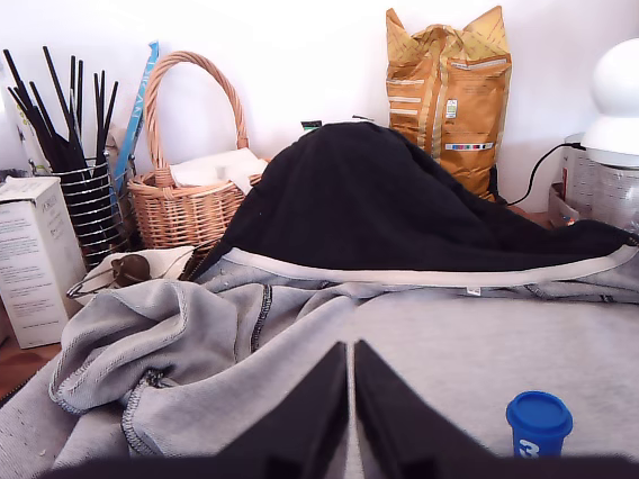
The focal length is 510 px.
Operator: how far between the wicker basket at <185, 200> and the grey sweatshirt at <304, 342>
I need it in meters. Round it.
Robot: Approximately 0.26 m.
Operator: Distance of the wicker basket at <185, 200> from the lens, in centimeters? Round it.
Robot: Its depth is about 63 cm.
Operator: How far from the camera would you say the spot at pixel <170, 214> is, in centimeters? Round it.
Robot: It's about 63 cm away.
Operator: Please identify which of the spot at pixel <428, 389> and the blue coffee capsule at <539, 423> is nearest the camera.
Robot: I'd say the blue coffee capsule at <539, 423>.
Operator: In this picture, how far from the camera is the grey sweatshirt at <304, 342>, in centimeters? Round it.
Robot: The grey sweatshirt at <304, 342> sits about 46 cm away.
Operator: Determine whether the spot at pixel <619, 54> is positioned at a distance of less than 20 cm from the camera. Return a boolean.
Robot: False
